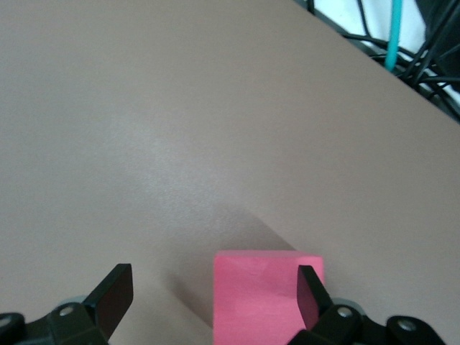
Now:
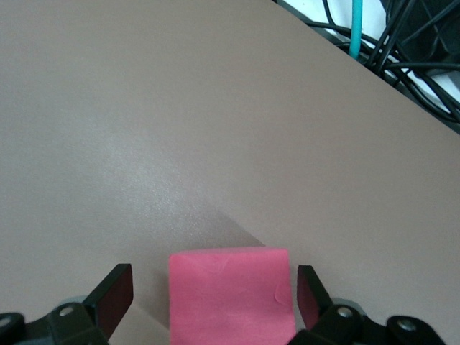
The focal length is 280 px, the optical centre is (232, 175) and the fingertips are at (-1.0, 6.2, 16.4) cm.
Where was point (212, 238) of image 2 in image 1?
[246, 241]
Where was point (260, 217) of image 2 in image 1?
[292, 223]
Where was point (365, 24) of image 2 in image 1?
[402, 37]
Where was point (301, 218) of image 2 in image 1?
[331, 225]
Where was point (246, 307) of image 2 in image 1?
[282, 307]
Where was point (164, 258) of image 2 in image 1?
[201, 256]
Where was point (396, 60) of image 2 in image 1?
[433, 74]
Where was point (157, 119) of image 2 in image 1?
[198, 126]
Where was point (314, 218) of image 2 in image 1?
[343, 225]
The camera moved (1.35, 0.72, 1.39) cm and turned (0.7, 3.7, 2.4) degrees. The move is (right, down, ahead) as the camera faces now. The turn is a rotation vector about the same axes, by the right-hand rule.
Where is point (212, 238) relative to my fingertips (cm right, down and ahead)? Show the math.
In image 1: (246, 241)
Lens distortion: small
With the camera's turn undone = (246, 241) rotated by (-0.7, -3.7, -2.4) degrees = (231, 244)
Parallax in x = 231 - 212 = 19 px
Pixels from centre = 231 - 232 = -1 px
Depth = (focal length × move right - pixels from centre × move ahead) / parallax = (280 × 1.35 - (-1) × 1.39) / 19 = (378 - (-1.39)) / 19 = 379.39 / 19 = 20.0 cm
Right of the camera = (x - centre x) × depth / focal length = (212 - 232) × 20.0 / 280 = -1.4 cm
Down from the camera = (y - centre y) × depth / focal length = (238 - 175) × 20.0 / 280 = 4.5 cm
From the fingertips = (right, down, depth) - fingertips = (-1.4, 4.5, 20.0) - (-1.0, 6.2, 16.4) = (-0.4, -1.7, 3.6) cm
Between the fingers? no
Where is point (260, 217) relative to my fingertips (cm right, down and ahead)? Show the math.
In image 1: (292, 223)
Lens distortion: small
With the camera's turn undone = (292, 223) rotated by (-0.7, -3.7, -2.4) degrees = (275, 224)
Parallax in x = 275 - 260 = 15 px
Pixels from centre = 275 - 232 = 43 px
Depth = (focal length × move right - pixels from centre × move ahead) / parallax = (280 × 1.35 - 43 × 1.39) / 15 = (378 - 59.77) / 15 = 318.23 / 15 = 21.2 cm
Right of the camera = (x - centre x) × depth / focal length = (260 - 232) × 21.2 / 280 = 2.1 cm
Down from the camera = (y - centre y) × depth / focal length = (217 - 175) × 21.2 / 280 = 3.2 cm
From the fingertips = (right, down, depth) - fingertips = (2.1, 3.2, 21.2) - (-1.0, 6.2, 16.4) = (3.1, -3.0, 4.8) cm
Between the fingers? no
